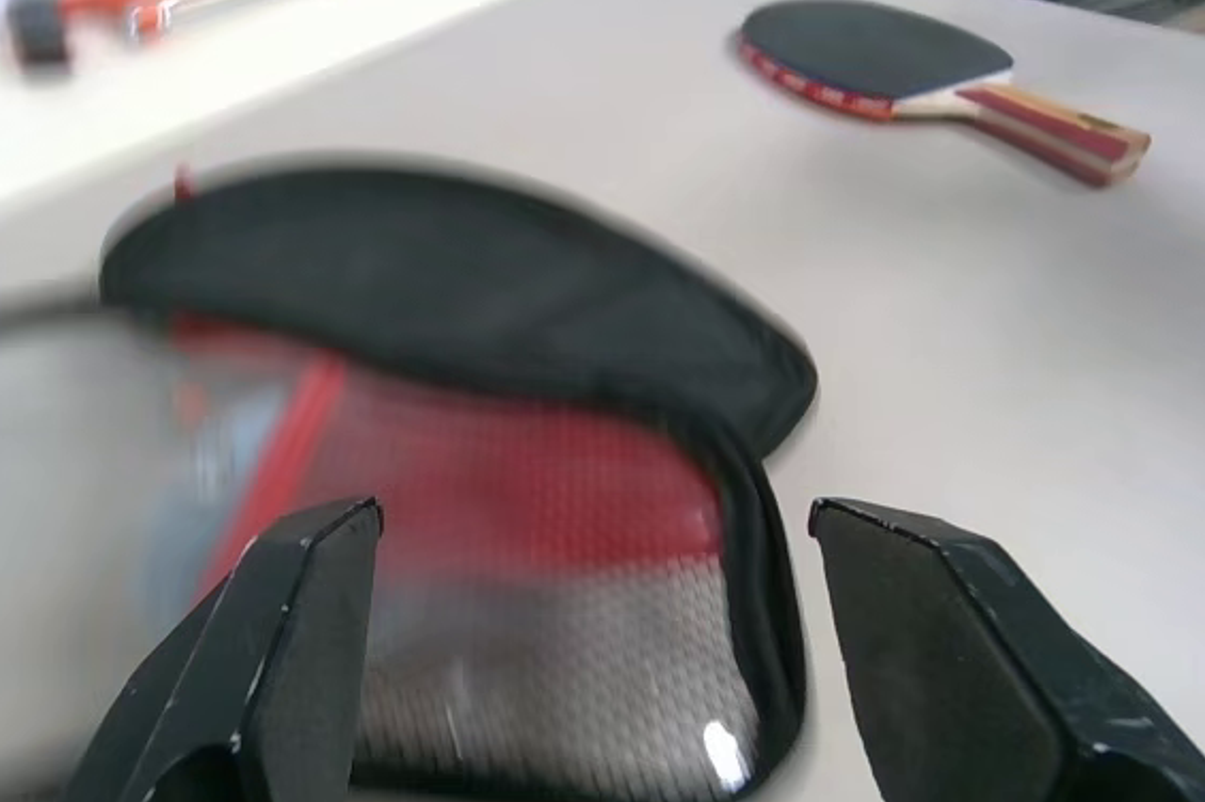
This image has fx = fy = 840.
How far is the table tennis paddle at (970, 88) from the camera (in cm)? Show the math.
Physical size ≈ 22.6 cm
Edge pixels: (743, 24), (1149, 140)
Size in the image = √((1149 - 743)² + (140 - 24)²) = 422 px
Distance from the camera = focal length × physical size / size in the image = 840 × 22.6 / 422 = 45.0 cm
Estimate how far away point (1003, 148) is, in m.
0.422
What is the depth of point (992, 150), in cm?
42.1
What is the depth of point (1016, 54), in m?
0.502
